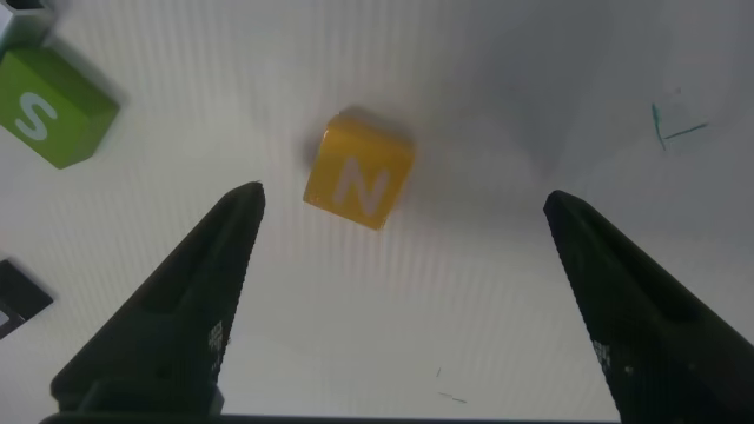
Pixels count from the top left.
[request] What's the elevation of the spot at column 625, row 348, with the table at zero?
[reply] Its height is 6.1 cm.
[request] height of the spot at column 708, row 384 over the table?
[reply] It's 7.9 cm up.
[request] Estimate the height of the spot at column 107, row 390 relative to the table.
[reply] Its height is 9.5 cm.
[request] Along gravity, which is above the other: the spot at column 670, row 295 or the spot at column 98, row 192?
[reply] It's the spot at column 670, row 295.
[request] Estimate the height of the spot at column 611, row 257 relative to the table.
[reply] It's 4.7 cm up.
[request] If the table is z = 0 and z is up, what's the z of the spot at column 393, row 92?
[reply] It's 0.0 cm up.
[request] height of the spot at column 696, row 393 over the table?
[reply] Its height is 7.8 cm.
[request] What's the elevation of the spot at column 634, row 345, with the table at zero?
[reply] Its height is 6.3 cm.
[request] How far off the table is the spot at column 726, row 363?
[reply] It's 7.4 cm up.
